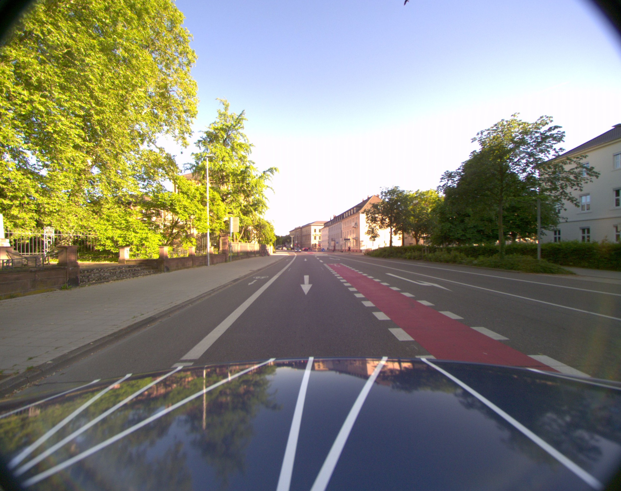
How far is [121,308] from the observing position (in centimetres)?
583

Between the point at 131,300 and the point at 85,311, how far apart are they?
1114 millimetres

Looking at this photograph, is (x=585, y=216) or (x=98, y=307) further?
(x=585, y=216)

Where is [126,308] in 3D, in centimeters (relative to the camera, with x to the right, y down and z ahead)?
(-499, 163, 589)

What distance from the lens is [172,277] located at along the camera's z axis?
1125 centimetres

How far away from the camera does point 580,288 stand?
8458mm

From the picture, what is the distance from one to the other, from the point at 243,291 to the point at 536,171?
682 inches

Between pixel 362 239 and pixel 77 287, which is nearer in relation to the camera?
pixel 77 287

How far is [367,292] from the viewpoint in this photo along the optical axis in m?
7.71

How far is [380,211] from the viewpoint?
1343 inches

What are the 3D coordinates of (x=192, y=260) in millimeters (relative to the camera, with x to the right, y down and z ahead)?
(-8318, 897, 15179)

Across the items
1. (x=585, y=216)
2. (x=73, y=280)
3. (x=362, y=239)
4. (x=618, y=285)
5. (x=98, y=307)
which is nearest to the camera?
(x=98, y=307)

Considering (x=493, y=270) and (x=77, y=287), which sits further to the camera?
(x=493, y=270)

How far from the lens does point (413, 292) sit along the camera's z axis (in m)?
7.68

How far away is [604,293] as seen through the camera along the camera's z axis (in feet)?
24.9

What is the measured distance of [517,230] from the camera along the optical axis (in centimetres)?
2393

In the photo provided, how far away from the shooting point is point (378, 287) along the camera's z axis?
8711mm

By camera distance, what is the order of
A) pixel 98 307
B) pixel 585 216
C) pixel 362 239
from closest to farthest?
1. pixel 98 307
2. pixel 585 216
3. pixel 362 239

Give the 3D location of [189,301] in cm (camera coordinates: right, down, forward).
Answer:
(-378, 164, 673)

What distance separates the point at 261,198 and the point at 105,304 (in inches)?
981

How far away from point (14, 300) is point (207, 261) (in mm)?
10808

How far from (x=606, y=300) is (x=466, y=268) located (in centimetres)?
1051

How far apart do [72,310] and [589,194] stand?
45.9 meters
